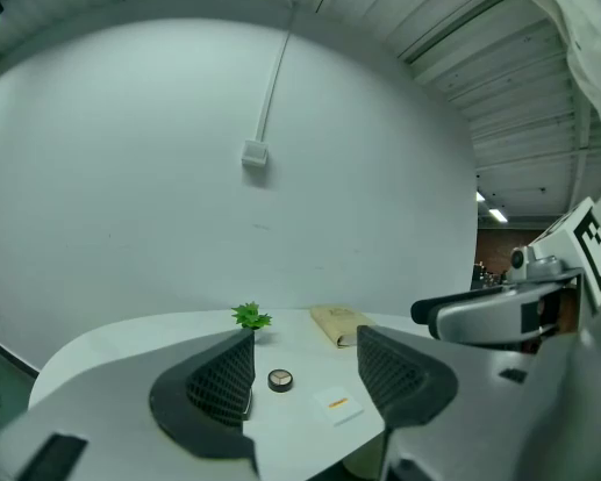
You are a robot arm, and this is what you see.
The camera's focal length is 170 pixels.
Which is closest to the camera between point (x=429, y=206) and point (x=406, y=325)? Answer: point (x=406, y=325)
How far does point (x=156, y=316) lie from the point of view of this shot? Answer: 44.2 centimeters
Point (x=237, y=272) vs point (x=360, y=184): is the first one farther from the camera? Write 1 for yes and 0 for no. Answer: 0
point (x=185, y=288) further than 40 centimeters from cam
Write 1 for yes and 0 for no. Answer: 1
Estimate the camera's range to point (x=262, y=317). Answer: 44.0 centimeters
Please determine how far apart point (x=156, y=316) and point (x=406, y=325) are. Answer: 90.8 centimeters
